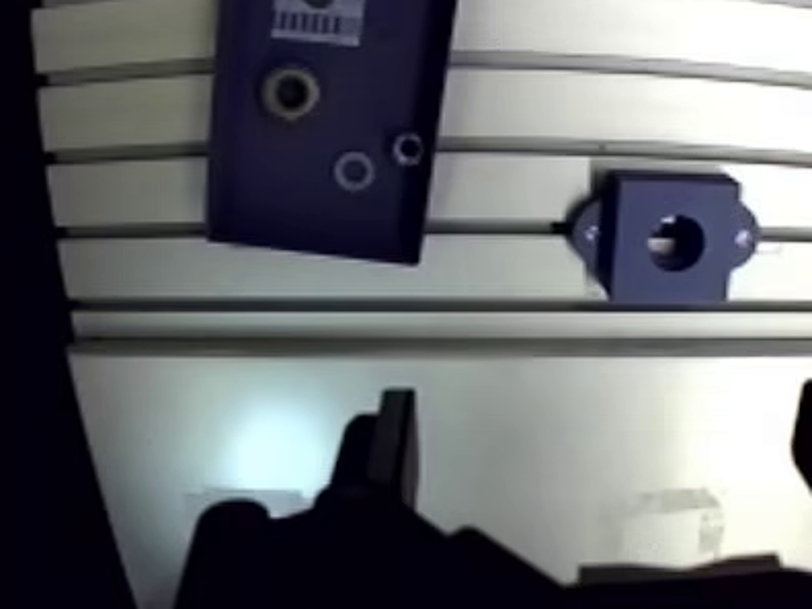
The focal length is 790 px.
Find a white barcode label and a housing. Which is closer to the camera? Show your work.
White barcode label: at (318, 13), depth ~ 40.6 cm
Housing: at (632, 253), depth ~ 45.1 cm
Depths: 40.6 < 45.1
Closer to the camera: white barcode label
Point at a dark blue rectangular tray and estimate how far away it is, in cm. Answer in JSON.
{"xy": [273, 197], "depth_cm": 44.8}
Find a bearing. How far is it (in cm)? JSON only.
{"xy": [290, 93], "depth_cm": 42.2}
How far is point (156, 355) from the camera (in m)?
0.481
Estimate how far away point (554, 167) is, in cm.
45.4
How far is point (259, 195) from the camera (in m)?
0.447
